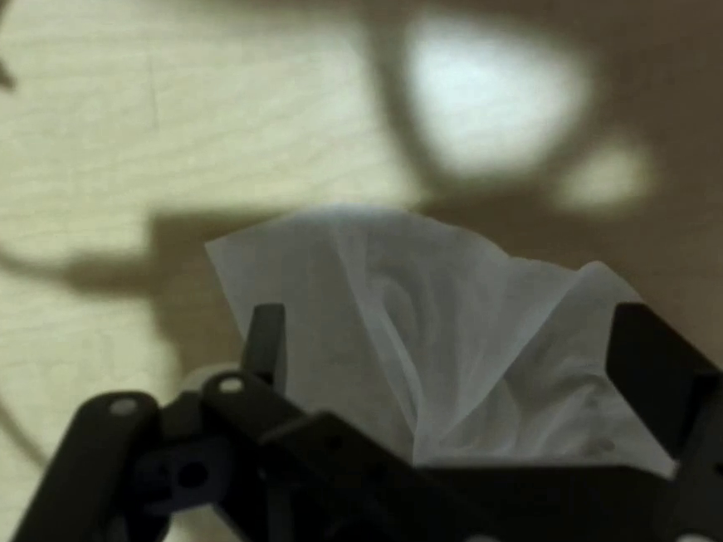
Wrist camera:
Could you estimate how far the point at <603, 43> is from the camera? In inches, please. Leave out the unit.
6.8
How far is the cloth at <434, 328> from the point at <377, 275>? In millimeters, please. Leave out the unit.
25
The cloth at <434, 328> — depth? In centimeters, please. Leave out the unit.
19.2
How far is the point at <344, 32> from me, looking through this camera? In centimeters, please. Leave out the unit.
17.4
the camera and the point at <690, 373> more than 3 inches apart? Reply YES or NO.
YES
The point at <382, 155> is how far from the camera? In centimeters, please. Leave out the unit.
18.1
